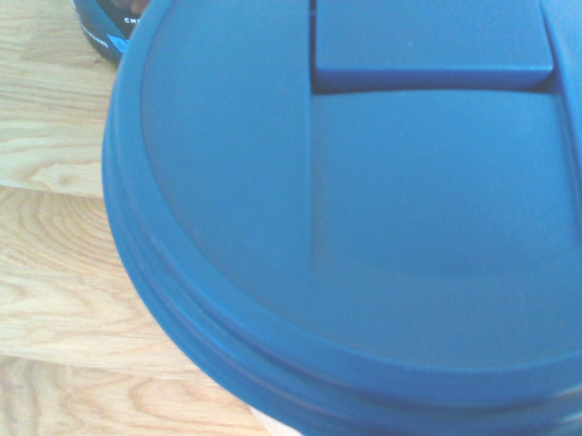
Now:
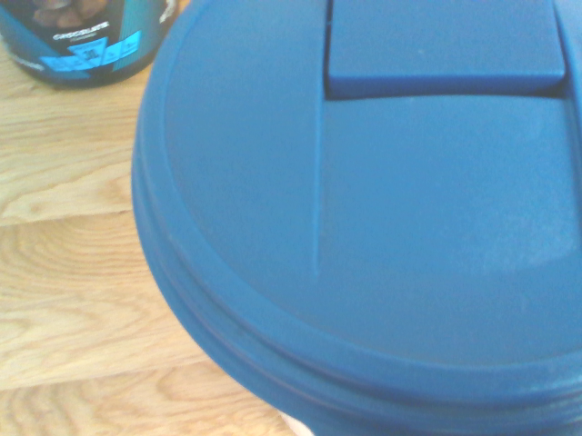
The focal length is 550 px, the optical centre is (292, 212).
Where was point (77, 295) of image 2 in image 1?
[79, 277]
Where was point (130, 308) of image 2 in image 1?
[125, 304]
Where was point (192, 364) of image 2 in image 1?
[169, 380]
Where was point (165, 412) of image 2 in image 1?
[130, 421]
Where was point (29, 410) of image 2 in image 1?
[0, 379]
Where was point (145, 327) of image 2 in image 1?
[134, 328]
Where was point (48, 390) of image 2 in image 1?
[24, 364]
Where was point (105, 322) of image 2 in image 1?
[97, 311]
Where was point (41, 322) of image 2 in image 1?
[37, 294]
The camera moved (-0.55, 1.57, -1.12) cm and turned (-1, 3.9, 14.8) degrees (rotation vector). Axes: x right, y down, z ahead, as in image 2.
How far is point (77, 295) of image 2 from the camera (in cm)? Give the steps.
Match in image 1: (79, 277)
Lens distortion: small
With the camera's turn undone = (79, 277) rotated by (1, -3.9, -14.8) degrees = (59, 327)
Shift in y = 327 - 295 = 32 px
Pixels from centre = 327 - 212 = 115 px
Depth = (focal length × move down - pixels from centre × move ahead) / shift = (550 × 1.57 - 115 × (-1.12)) / 32 = (863.5 - (-128.8)) / 32 = 992.3 / 32 = 31.0 cm
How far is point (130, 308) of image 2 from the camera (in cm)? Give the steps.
Match in image 1: (125, 304)
Lens distortion: small
With the camera's turn undone = (125, 304) rotated by (1, -3.9, -14.8) degrees = (113, 341)
Shift in y = 341 - 308 = 33 px
Pixels from centre = 341 - 212 = 129 px
Depth = (focal length × move down - pixels from centre × move ahead) / shift = (550 × 1.57 - 129 × (-1.12)) / 33 = (863.5 - (-144.48)) / 33 = 1007.98 / 33 = 30.5 cm
